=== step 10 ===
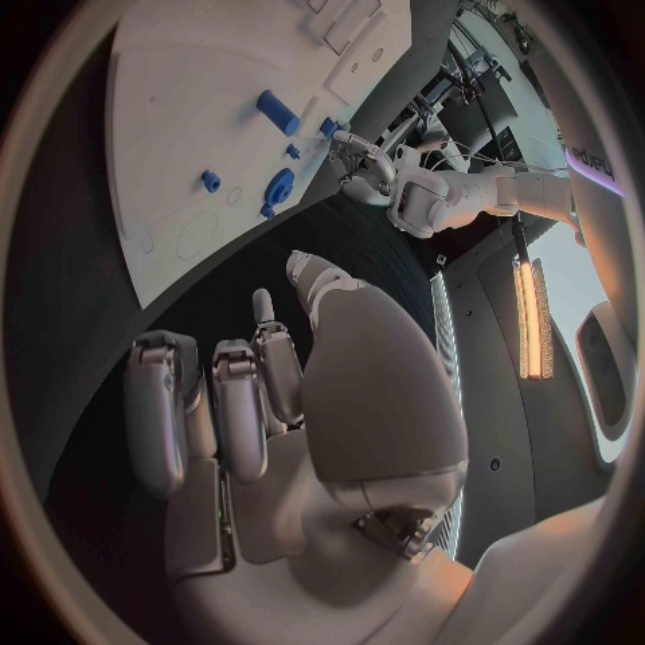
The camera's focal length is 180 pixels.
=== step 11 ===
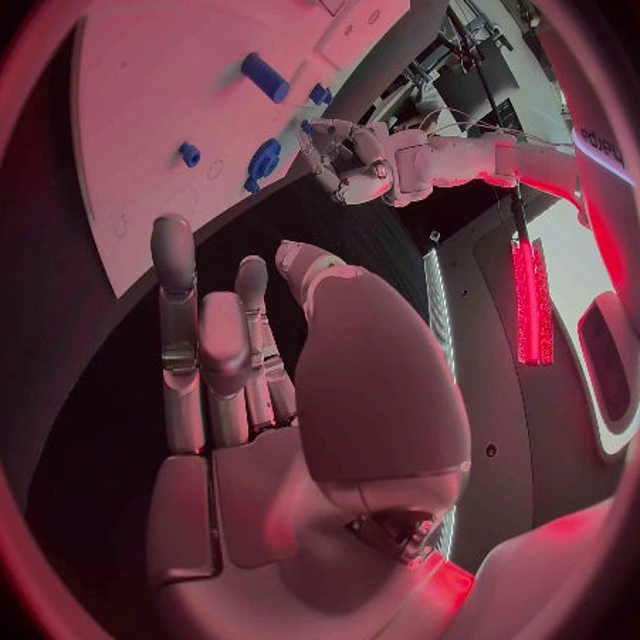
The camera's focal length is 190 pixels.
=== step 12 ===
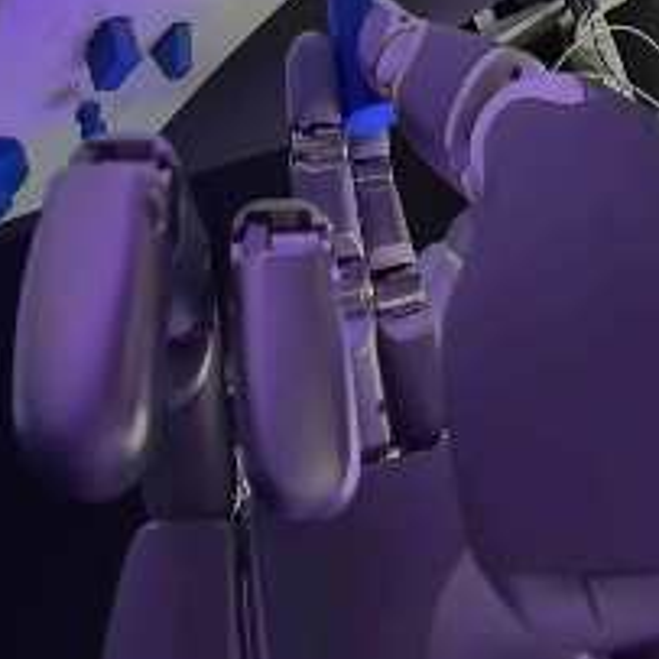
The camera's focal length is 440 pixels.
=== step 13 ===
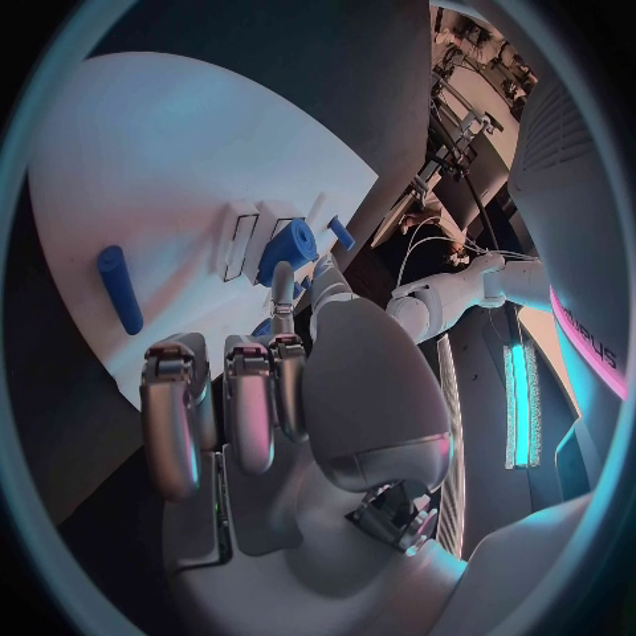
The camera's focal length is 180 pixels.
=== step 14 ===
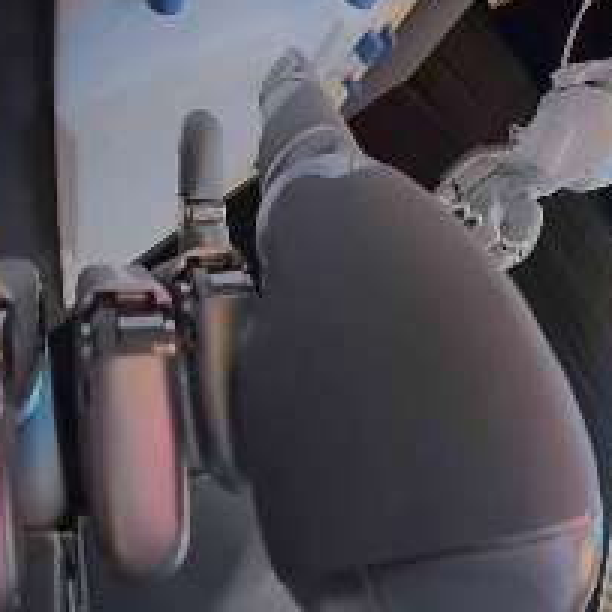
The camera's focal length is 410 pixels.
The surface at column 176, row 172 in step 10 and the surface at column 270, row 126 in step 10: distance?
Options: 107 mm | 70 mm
107 mm
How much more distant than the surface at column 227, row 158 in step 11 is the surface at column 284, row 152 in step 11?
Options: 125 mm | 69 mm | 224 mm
125 mm
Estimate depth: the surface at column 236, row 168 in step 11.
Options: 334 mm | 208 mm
208 mm
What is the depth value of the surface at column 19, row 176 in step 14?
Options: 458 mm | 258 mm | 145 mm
145 mm
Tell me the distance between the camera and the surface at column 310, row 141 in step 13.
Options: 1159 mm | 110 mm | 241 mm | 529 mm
110 mm
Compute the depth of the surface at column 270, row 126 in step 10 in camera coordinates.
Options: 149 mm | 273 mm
149 mm
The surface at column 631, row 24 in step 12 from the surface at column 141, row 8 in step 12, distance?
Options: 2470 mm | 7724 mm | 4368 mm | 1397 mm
1397 mm
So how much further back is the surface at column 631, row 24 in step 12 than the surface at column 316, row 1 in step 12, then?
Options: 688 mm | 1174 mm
688 mm
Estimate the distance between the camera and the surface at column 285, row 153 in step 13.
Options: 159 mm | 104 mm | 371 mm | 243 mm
104 mm
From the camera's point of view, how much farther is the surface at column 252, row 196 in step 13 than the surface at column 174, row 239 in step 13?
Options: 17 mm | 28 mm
28 mm
